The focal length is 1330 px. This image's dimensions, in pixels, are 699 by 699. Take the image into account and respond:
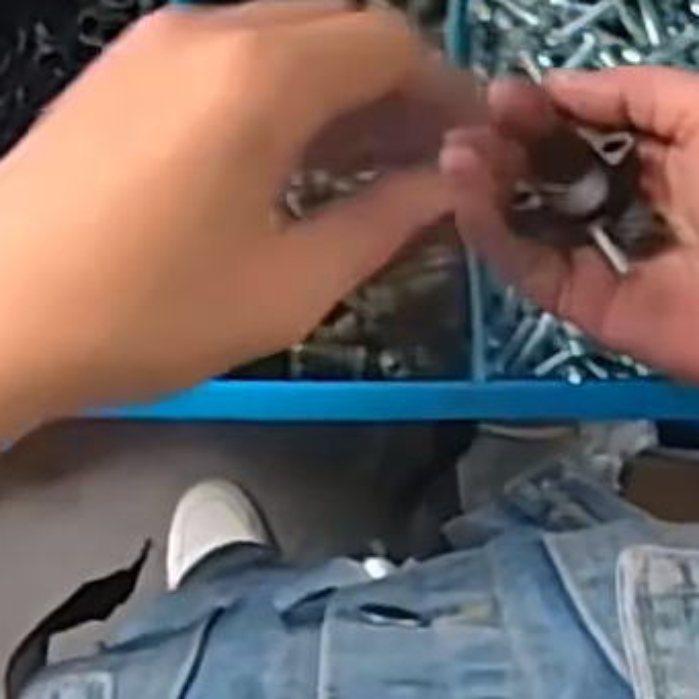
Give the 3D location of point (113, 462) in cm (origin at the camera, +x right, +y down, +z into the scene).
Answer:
(-25.9, 12.2, 148.6)

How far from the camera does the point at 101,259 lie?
0.854 ft

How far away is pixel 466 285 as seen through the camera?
45.1 centimetres

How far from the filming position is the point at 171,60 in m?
0.268

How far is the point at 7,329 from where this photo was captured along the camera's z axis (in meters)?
0.259

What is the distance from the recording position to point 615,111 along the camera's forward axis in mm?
388

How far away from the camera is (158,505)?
1.446m

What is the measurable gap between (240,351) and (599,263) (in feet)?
0.473

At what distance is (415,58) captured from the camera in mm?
295

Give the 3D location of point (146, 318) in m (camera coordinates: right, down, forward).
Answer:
(-0.041, -0.006, 0.269)

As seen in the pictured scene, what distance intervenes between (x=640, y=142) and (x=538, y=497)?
7.70 inches

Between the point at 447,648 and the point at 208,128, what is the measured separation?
0.121 meters

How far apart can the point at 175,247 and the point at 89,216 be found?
18 millimetres

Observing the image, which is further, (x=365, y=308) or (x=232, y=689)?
(x=365, y=308)

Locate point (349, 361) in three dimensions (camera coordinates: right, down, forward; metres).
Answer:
(0.000, 0.004, 0.455)

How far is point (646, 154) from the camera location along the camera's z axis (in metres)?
0.394

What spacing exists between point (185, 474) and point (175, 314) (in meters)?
1.213

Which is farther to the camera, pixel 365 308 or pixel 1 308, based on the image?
pixel 365 308

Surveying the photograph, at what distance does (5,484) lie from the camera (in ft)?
4.773

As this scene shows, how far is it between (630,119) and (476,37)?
0.100 metres
